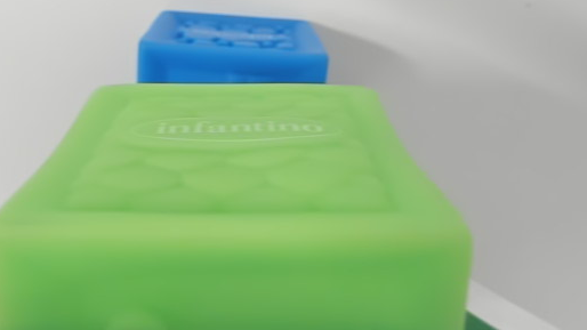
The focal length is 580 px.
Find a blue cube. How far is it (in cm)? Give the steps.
Location: (186, 48)
Endpoints: (139, 47), (323, 47)
Size in the image = 323 - 139 = 184 px
True size ≈ 5.3 cm
Depth = focal length × true size / size in the image = 580 × 5.3 / 184 = 16.7 cm
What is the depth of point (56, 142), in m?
0.22
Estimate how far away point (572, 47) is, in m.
0.21
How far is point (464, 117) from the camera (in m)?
0.22
